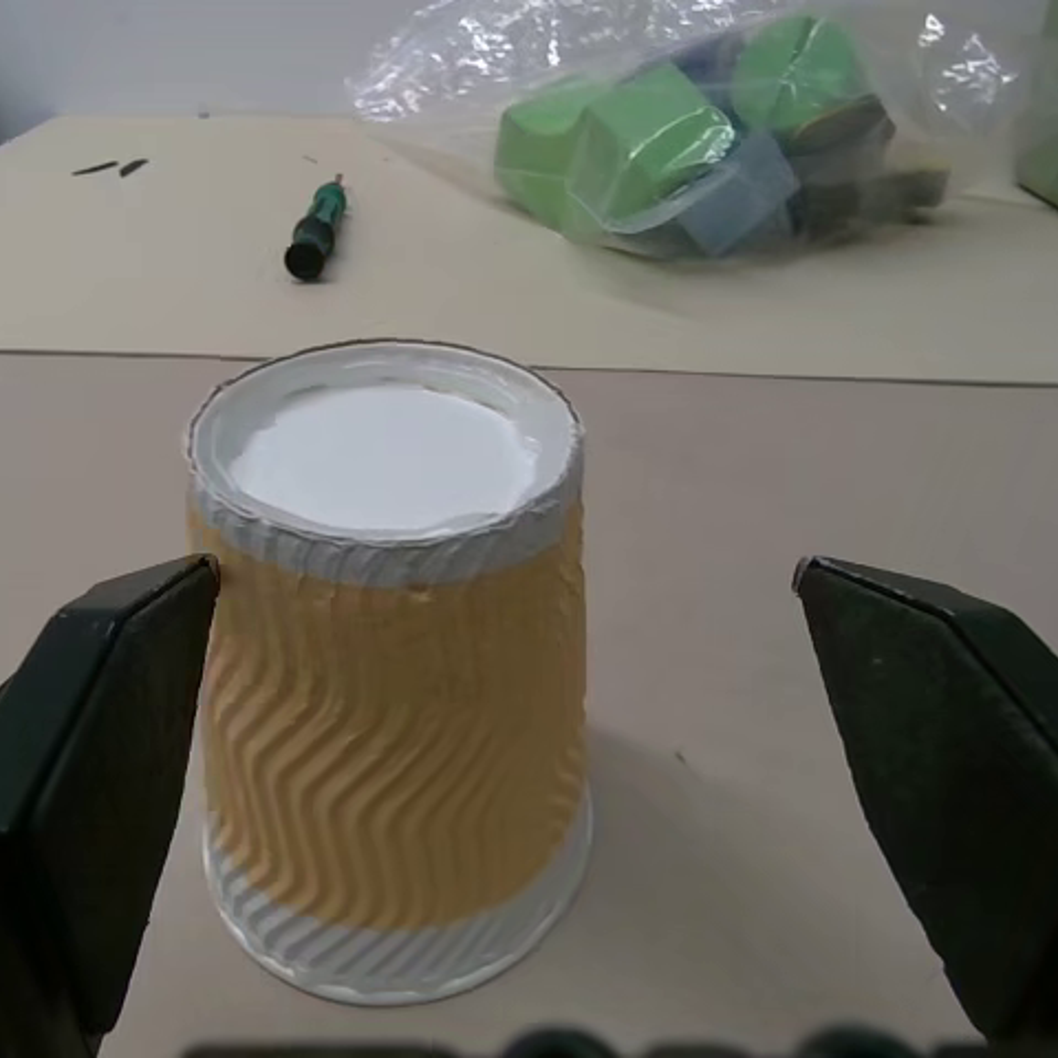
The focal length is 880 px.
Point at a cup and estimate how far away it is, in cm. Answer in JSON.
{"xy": [382, 660], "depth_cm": 11.4}
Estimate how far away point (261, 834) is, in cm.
13.4
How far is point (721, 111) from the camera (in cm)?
38.1
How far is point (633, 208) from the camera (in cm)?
38.4
